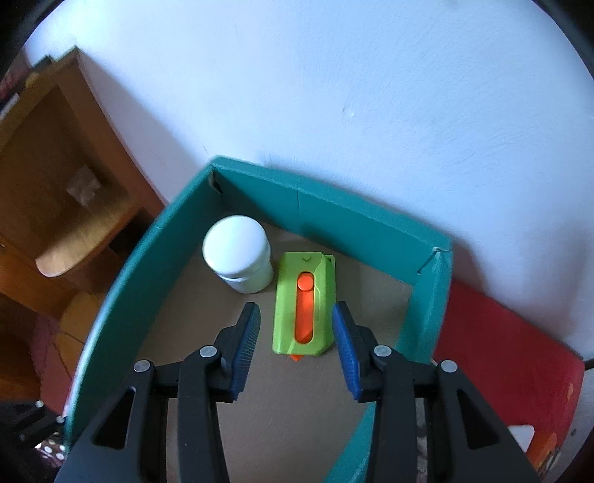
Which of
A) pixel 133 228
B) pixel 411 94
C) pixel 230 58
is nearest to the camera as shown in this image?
pixel 411 94

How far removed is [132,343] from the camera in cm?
14.3

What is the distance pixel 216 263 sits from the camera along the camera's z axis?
133 millimetres

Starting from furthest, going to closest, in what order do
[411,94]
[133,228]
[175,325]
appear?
[133,228], [175,325], [411,94]

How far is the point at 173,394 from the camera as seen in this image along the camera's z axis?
0.061 m

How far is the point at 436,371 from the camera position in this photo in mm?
61

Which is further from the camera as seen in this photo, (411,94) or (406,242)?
(406,242)

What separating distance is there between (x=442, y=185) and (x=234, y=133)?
0.174 meters

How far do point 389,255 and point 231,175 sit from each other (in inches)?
5.07

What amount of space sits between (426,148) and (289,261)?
11.9cm

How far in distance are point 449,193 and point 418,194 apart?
0.076 feet

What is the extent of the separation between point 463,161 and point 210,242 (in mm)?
166

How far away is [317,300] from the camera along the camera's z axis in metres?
0.147

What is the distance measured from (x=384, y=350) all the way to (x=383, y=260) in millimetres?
92

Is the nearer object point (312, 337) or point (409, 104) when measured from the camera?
point (409, 104)

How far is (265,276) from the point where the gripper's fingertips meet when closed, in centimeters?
3.9

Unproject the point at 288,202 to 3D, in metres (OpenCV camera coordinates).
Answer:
(-0.005, -0.033, 0.158)

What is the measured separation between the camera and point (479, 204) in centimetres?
11.4

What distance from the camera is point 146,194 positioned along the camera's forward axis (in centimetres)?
43.9

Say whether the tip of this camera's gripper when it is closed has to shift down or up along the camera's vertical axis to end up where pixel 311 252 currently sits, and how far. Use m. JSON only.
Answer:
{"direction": "up", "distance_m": 0.034}

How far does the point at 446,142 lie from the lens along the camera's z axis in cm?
10.0

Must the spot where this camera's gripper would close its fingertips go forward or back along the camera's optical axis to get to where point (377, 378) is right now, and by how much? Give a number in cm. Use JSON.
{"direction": "back", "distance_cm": 6.5}

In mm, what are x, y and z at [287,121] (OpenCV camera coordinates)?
(-5, -92, 148)

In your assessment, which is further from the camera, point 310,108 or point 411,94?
point 310,108

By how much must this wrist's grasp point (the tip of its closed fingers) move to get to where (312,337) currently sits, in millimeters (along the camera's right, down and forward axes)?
(10, 20, 9)

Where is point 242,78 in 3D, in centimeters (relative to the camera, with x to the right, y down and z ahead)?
(-3.8, -12.4, 12.9)

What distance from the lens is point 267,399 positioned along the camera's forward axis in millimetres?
128
